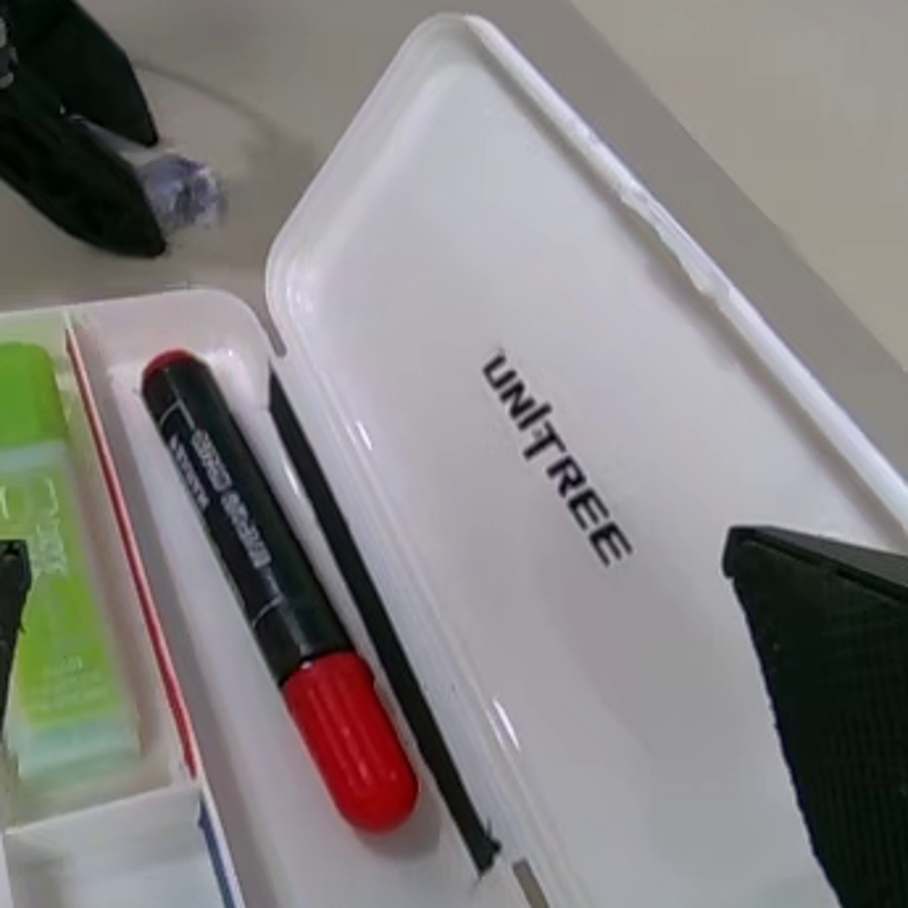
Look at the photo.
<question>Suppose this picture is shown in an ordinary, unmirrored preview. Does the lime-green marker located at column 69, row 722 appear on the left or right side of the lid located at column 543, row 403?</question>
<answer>Left</answer>
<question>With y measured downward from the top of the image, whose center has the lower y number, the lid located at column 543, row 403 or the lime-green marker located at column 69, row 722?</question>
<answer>The lid</answer>
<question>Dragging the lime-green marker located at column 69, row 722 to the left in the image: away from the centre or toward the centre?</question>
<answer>Away from the centre</answer>
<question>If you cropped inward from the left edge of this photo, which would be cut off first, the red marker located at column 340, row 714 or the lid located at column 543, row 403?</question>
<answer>The red marker</answer>
